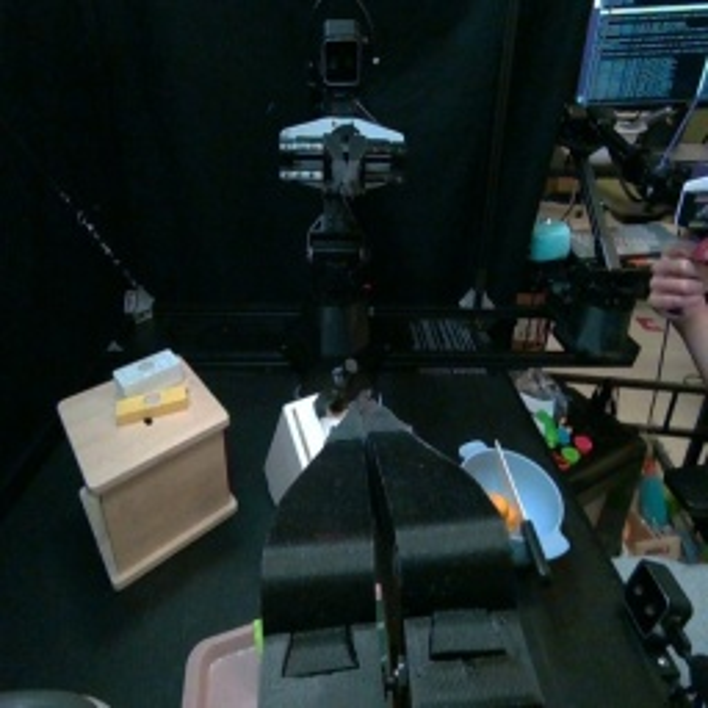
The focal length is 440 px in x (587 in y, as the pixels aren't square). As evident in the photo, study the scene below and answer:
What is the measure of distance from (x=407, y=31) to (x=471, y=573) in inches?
31.90

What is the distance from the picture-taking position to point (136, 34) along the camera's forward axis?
758mm

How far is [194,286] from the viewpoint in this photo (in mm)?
905

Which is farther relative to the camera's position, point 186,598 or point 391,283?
point 391,283

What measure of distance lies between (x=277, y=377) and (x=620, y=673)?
0.517 m

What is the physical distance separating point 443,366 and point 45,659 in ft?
1.925

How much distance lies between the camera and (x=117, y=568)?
1.428 feet

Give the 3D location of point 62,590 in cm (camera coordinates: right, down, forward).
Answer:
(-29.6, 17.7, 43.3)

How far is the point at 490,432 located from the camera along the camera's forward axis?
621mm

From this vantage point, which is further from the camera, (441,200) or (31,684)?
(441,200)

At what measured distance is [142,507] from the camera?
44.1cm

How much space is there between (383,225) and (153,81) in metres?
0.463

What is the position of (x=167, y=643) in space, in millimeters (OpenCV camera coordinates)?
(-174, 199, 397)

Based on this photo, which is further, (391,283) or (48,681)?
(391,283)

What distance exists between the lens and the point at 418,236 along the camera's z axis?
851 millimetres

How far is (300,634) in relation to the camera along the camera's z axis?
0.070m

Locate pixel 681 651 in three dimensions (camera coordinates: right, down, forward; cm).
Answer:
(30.1, 20.4, 39.7)

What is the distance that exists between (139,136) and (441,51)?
567 mm

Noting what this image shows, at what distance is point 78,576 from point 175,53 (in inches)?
25.94

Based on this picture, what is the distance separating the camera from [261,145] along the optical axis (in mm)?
813

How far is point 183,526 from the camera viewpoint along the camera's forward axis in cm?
47.9
